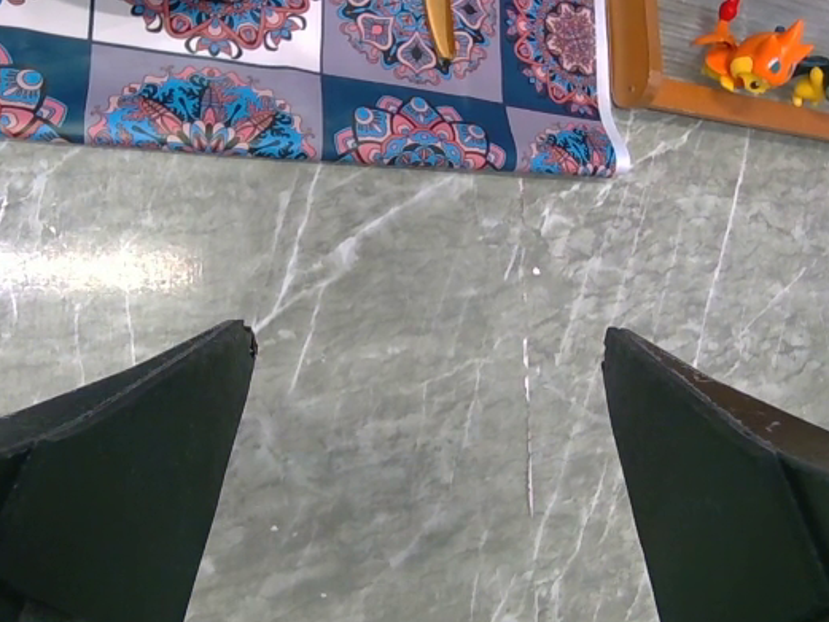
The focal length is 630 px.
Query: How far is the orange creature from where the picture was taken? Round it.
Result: The depth is 15 inches.
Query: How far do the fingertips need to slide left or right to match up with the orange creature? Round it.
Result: Probably 8 inches to the right.
